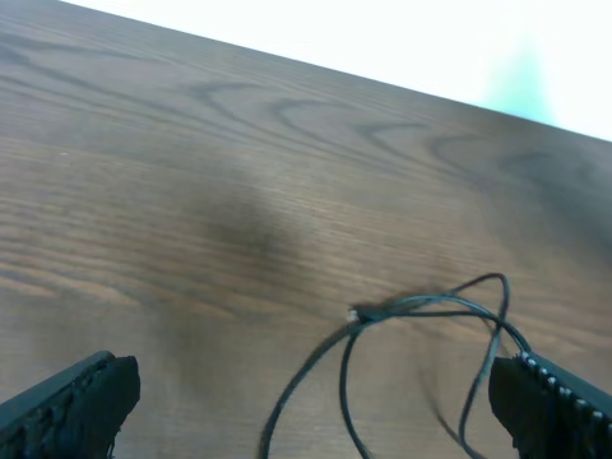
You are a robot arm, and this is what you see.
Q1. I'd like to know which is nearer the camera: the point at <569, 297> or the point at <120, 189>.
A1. the point at <120, 189>

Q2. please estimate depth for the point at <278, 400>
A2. 321 mm

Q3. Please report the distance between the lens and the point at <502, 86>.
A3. 557 mm

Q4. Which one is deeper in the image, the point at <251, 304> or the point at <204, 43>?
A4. the point at <204, 43>

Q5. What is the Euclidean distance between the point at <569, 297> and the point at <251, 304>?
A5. 355 mm

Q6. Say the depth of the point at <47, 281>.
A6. 321 mm

